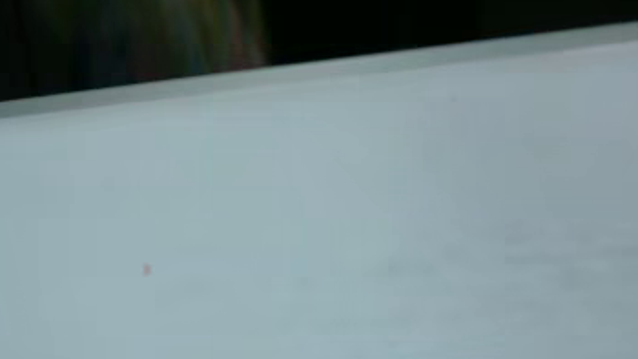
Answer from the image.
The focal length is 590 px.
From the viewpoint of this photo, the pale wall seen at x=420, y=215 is 65.1 cm away.
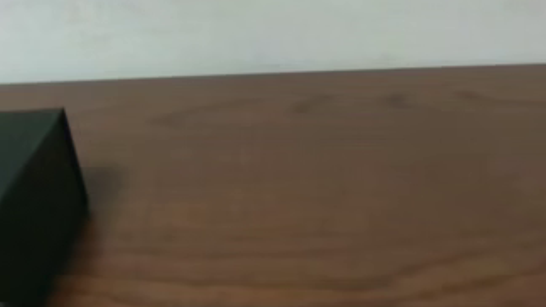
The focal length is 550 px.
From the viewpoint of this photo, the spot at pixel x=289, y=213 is 40.5 cm away.
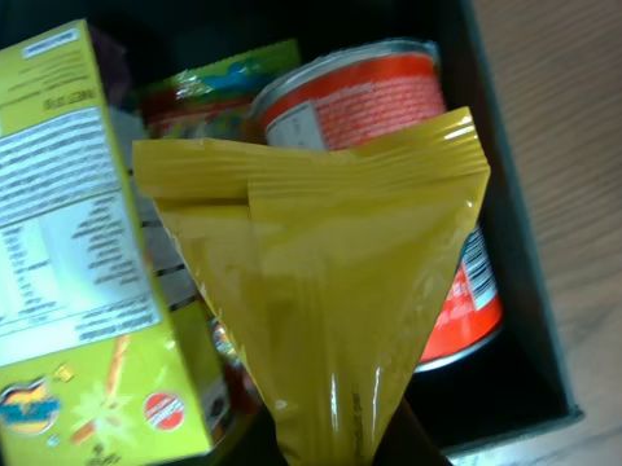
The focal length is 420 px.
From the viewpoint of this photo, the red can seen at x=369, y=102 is 12.8 cm away.
